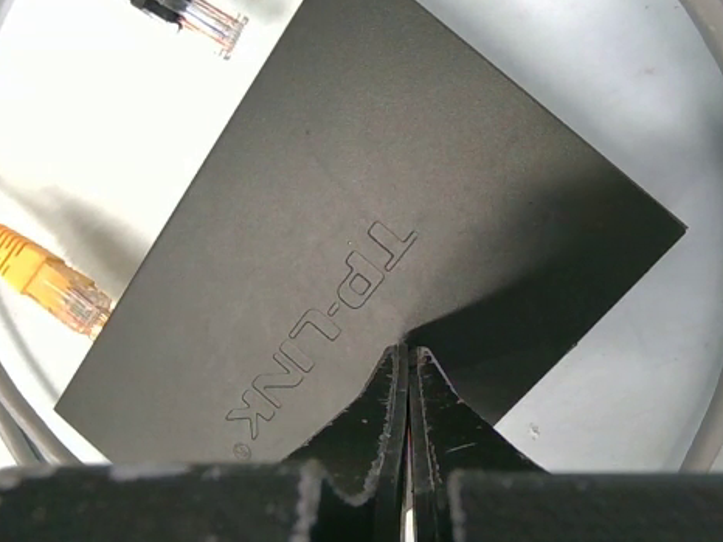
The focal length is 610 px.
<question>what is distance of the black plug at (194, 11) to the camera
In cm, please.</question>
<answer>~15.5 centimeters</answer>
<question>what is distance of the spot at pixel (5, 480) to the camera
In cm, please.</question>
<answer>~3.6 centimeters</answer>
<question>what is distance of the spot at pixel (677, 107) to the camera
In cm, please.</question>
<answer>~14.6 centimeters</answer>
